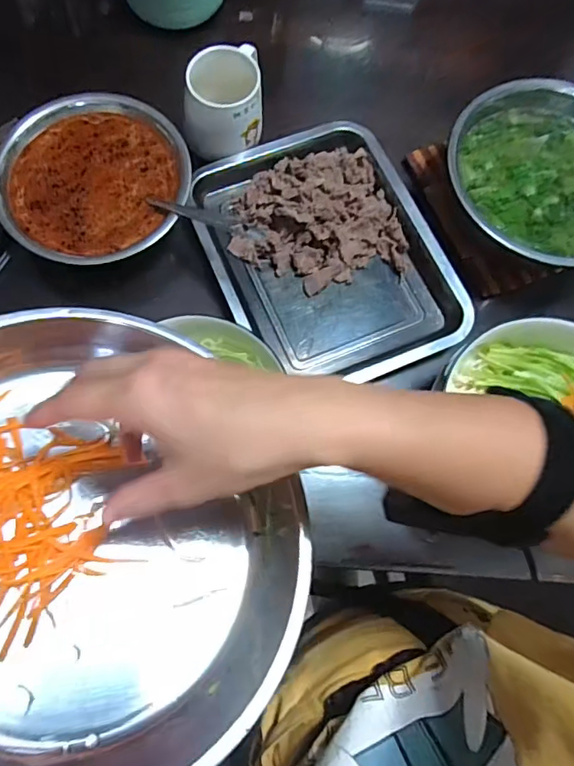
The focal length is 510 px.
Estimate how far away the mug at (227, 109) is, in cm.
56.7
